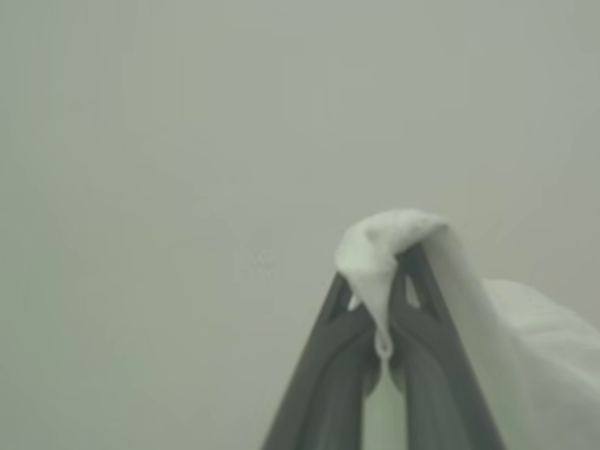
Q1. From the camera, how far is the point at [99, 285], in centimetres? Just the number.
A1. 36.9

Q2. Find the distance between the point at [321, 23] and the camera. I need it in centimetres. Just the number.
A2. 36.6

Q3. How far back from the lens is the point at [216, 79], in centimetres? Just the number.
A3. 36.6

